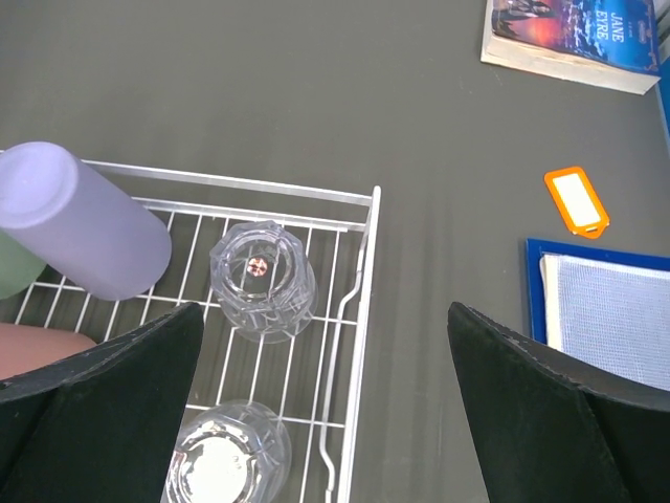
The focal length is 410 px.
Which direction, left or right, aligns the end effector with the green cup @ x=22, y=267?
Answer:
left
With respect to the gripper, is the dish rack @ x=306, y=377 located on the left or on the right?
Answer:
left
Would the gripper still be short of the dish rack @ x=306, y=377 after advancing 2 inches in the direction it points? Yes or no?
Answer:
yes
